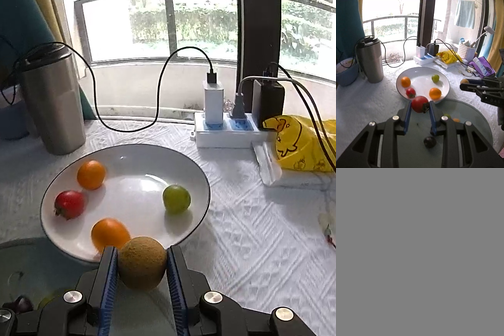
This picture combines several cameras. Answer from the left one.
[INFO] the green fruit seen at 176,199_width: 2.7 cm
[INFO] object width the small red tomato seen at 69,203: 3.4 cm
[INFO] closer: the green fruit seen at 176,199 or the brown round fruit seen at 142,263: The brown round fruit
